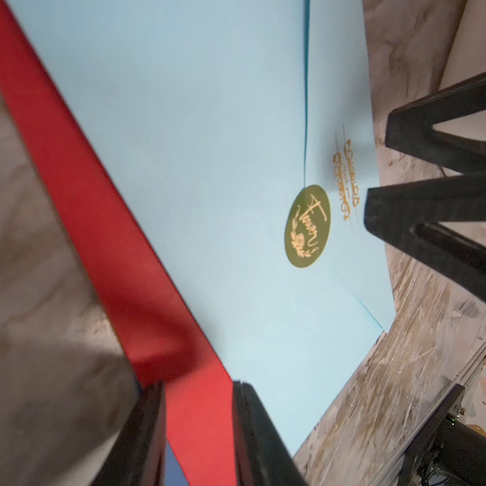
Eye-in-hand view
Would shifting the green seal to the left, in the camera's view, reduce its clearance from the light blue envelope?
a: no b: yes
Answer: b
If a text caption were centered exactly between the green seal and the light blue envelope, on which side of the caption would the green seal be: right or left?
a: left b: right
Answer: b
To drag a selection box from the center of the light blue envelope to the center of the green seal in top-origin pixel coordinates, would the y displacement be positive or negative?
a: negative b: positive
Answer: b
